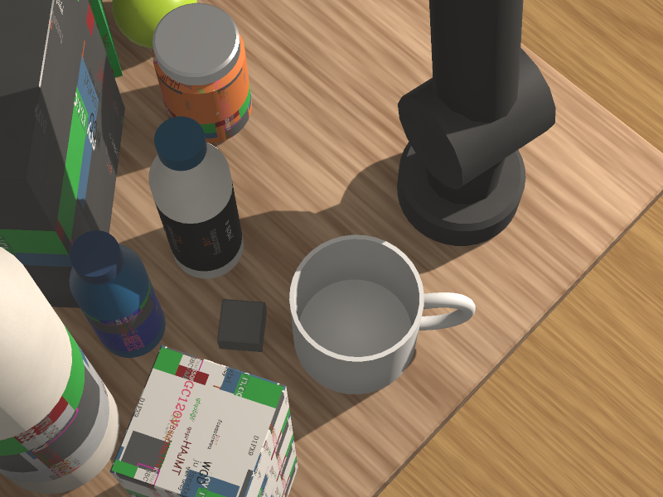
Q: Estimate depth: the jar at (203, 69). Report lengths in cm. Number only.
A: 78.0
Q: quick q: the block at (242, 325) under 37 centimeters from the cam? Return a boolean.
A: false
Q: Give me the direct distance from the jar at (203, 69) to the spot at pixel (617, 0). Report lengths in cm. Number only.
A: 134.4
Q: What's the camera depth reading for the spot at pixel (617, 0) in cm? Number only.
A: 195.9
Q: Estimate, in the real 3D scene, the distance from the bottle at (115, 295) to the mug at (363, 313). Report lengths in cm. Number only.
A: 18.7
